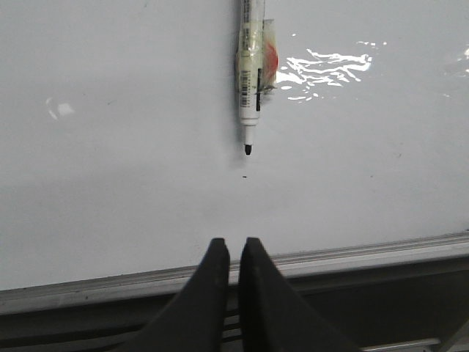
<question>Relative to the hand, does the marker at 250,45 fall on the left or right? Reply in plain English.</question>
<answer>The lateral correction needed for the marker at 250,45 is to the right.</answer>
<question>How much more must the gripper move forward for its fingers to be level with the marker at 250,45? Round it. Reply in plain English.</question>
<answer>The approach depth from the fingertips to the marker at 250,45 is about 0.14 m.</answer>
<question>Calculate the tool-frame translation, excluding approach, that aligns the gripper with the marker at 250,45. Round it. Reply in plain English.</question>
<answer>To center the marker at 250,45 on the tool axis, the gripper moves 0.01 m right and 0.06 m up.</answer>
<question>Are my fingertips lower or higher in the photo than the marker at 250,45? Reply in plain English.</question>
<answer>The fingertips are lower in the photo.</answer>
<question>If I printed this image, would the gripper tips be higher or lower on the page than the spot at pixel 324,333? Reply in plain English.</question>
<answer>In the image, the gripper tips appear higher than the spot at pixel 324,333.</answer>
